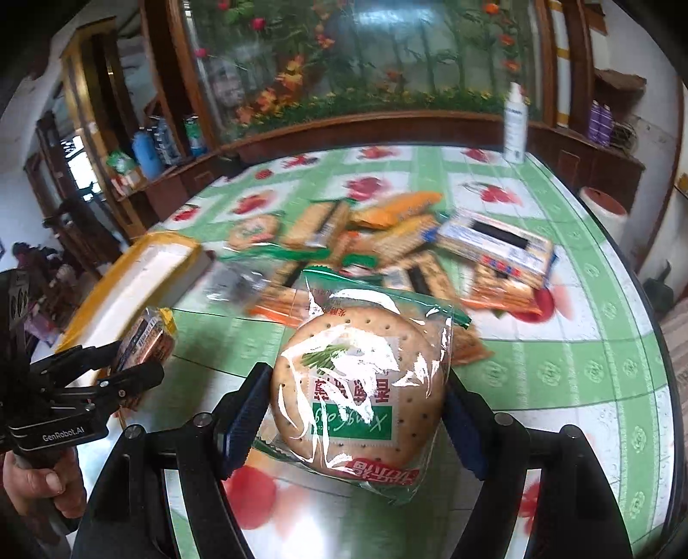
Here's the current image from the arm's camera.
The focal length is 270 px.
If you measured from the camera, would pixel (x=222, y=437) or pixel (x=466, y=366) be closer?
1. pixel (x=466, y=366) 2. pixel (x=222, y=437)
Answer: 2
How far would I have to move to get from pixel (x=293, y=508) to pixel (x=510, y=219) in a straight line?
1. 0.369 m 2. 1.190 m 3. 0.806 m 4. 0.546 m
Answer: 1
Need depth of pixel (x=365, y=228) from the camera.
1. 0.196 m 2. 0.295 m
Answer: 2
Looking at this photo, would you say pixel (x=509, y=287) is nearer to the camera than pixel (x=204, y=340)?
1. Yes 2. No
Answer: 1
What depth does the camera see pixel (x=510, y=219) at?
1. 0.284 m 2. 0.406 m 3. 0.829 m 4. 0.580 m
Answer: 1
